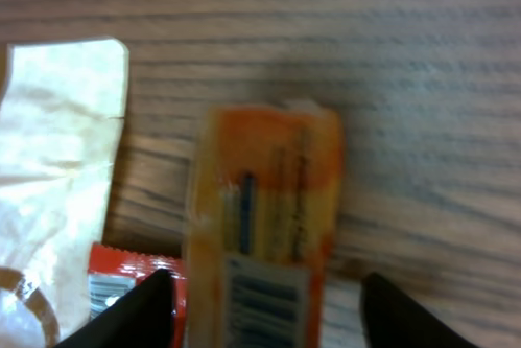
Which way in the onboard image, up or down, gets the tool pointing at the Pantree pouch at pixel (268, 158)?
up

